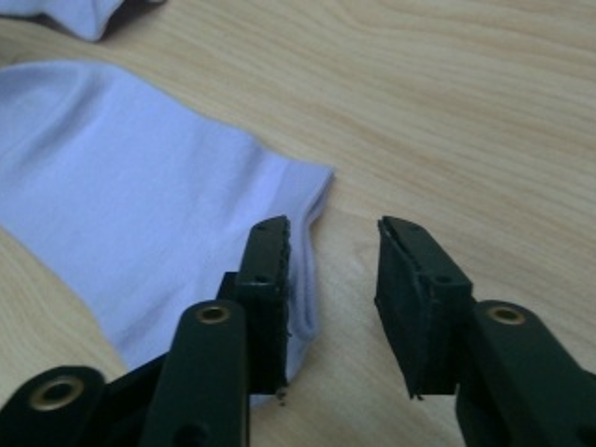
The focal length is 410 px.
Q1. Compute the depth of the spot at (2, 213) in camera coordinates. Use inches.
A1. 6.3 in

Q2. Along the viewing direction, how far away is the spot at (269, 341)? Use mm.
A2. 74 mm

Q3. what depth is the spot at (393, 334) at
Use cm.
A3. 9.2 cm

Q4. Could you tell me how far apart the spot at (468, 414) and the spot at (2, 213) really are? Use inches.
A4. 6.9 in

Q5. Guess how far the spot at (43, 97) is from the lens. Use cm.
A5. 18.0 cm

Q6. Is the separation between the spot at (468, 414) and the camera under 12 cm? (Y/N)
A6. Y

